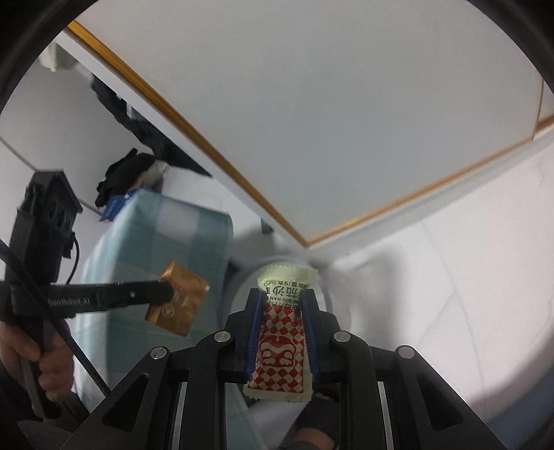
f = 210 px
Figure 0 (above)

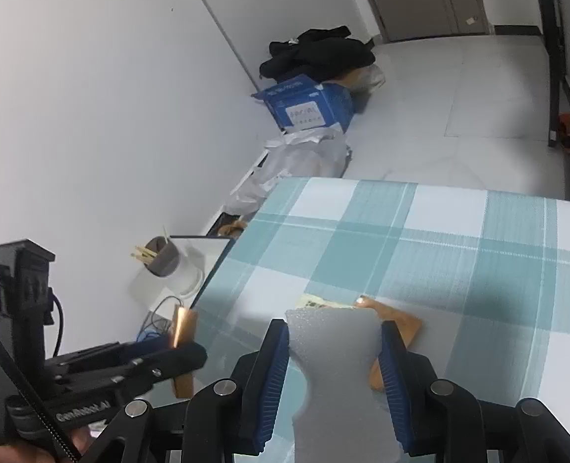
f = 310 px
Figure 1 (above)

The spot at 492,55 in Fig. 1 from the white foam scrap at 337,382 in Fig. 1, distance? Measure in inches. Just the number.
76.8
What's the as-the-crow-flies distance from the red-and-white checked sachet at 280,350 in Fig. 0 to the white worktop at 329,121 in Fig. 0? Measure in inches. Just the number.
8.7
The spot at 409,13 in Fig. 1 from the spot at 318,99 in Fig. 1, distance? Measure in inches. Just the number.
57.4
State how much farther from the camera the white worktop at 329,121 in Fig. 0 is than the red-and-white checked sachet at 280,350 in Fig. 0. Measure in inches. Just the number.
4.2
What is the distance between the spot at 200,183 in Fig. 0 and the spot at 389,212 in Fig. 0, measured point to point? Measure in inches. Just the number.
39.9
